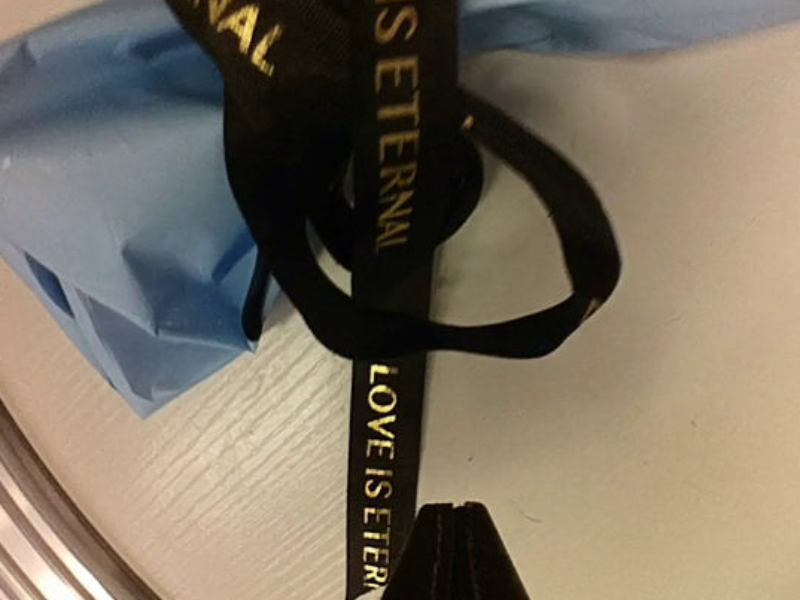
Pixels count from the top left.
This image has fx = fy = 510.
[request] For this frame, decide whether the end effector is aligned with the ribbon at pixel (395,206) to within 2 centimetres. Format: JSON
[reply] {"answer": false}
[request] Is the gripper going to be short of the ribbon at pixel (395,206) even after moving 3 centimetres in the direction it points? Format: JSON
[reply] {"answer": true}
